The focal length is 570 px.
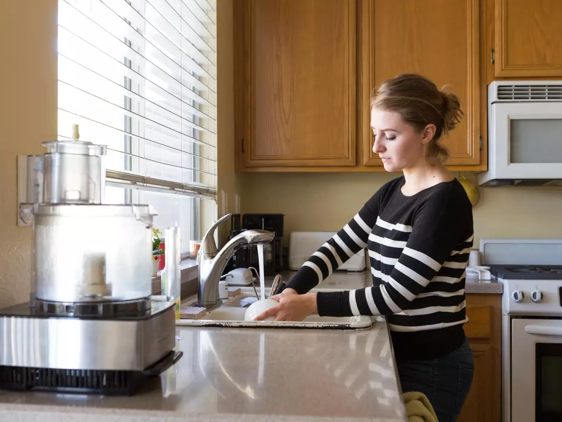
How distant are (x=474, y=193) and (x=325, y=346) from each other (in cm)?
201

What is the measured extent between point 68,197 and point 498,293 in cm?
189

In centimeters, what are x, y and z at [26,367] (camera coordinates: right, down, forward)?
(-37, 22, 81)

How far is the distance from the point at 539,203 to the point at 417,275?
1.95 m

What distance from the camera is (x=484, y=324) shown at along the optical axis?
233 centimetres

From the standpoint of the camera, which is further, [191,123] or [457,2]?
[457,2]

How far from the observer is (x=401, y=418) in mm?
724

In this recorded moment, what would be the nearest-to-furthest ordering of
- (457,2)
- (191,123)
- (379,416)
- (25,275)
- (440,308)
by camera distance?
1. (379,416)
2. (25,275)
3. (440,308)
4. (191,123)
5. (457,2)

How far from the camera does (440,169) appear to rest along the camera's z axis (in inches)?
55.2

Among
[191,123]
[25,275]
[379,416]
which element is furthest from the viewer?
[191,123]

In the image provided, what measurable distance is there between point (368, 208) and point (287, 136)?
3.68 feet

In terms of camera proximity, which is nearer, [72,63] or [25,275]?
[25,275]

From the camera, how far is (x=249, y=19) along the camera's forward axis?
272 cm

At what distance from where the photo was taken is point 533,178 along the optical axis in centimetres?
255

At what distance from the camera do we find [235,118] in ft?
9.07

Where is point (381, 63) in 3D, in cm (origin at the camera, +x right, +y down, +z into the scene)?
(47, -68, 267)

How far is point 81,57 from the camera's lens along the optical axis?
1386 mm

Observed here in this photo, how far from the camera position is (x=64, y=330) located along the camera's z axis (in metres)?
0.80

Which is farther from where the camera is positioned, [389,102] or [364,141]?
[364,141]

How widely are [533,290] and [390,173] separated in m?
0.99

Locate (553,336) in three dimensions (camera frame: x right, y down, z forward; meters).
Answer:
(1.07, 0.49, 2.26)

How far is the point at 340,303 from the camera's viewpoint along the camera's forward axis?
1.32 meters

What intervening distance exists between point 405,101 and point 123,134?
0.90 m
